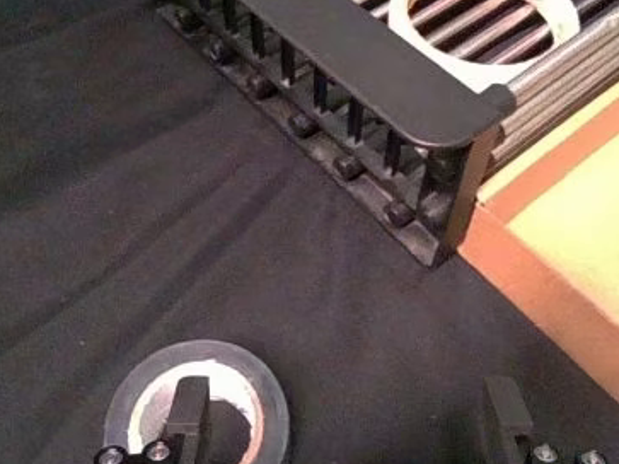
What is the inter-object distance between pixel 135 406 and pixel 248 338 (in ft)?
0.169

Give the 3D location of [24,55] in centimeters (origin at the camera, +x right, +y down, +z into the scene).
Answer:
(-15.0, -9.3, 35.0)

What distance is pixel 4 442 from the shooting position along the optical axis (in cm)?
24.0

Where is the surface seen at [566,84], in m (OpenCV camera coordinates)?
(0.095, -0.054, 0.242)

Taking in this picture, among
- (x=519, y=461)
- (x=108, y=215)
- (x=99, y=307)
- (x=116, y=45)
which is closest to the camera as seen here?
(x=519, y=461)

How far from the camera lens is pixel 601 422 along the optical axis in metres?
0.238

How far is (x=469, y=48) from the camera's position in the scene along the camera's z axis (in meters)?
0.330

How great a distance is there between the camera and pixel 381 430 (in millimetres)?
238

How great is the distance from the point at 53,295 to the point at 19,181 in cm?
6.5

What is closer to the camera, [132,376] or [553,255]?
[132,376]

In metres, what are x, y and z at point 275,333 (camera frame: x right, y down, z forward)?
(-0.013, 0.038, 0.260)

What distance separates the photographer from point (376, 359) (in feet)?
0.829

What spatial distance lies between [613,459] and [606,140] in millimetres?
142

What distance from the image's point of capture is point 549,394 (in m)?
0.244

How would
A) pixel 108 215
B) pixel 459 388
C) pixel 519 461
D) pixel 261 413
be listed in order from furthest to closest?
1. pixel 108 215
2. pixel 459 388
3. pixel 261 413
4. pixel 519 461

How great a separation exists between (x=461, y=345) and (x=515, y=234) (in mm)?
47

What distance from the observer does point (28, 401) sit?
0.248 m

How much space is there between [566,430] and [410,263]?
0.277 ft

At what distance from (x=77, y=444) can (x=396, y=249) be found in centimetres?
14.0

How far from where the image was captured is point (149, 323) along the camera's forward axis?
0.263 metres

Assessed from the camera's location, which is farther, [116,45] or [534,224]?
[116,45]

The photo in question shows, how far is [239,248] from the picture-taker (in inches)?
11.06

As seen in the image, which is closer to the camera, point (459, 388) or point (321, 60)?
point (321, 60)
